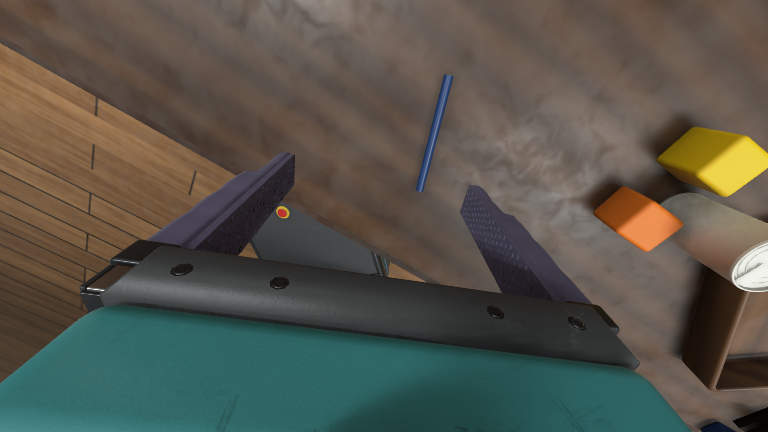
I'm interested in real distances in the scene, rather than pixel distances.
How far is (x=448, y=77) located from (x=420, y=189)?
0.12 m

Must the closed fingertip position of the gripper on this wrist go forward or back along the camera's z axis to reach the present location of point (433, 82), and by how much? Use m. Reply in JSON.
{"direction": "forward", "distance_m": 0.085}

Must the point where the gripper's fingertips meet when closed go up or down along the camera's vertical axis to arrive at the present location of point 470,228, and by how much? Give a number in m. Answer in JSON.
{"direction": "down", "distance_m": 0.032}

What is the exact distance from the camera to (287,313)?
6.3 cm

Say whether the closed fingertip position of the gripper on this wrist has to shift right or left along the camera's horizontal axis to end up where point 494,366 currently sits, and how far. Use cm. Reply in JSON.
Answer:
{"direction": "right", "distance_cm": 2.6}

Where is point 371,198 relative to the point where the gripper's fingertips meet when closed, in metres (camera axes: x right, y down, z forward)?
(-0.015, 0.001, 0.154)

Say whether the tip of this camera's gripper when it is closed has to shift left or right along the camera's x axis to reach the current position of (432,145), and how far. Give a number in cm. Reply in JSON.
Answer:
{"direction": "right", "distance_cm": 5.7}

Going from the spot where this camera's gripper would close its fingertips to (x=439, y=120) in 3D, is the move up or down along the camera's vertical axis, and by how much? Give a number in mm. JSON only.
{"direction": "up", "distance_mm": 81}

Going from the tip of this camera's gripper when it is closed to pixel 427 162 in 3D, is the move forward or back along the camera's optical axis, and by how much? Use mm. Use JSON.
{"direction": "forward", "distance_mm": 115}

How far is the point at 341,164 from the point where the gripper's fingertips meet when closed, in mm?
152

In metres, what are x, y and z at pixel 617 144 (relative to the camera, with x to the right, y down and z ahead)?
(0.257, -0.079, 0.302)

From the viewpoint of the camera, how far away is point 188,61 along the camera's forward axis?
30.7 centimetres

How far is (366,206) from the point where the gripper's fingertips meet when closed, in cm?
16.1

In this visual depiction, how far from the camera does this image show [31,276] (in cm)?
167.9

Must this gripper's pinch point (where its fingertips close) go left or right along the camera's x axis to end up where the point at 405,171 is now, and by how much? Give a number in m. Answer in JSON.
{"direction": "right", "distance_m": 0.028}

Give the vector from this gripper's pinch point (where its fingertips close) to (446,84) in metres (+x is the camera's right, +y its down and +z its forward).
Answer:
(0.066, -0.112, 0.076)

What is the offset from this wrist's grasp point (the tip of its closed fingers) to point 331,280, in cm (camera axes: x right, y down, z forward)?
(-1.3, 4.1, -13.2)

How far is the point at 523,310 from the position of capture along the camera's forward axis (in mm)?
78
